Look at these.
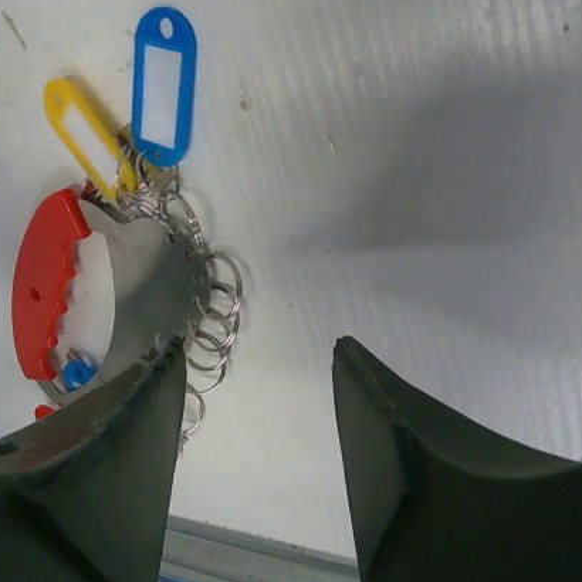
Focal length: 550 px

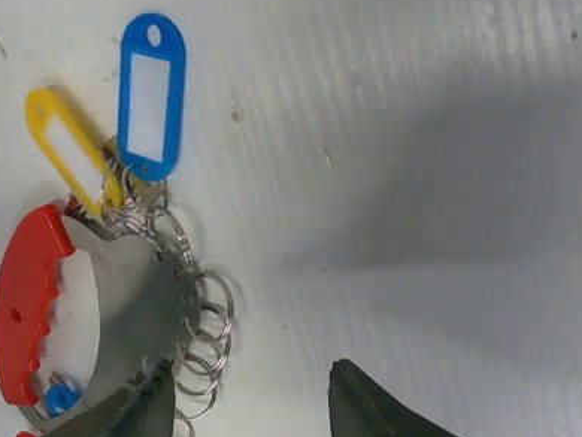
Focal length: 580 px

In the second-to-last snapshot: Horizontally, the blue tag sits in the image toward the left.
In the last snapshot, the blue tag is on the left.
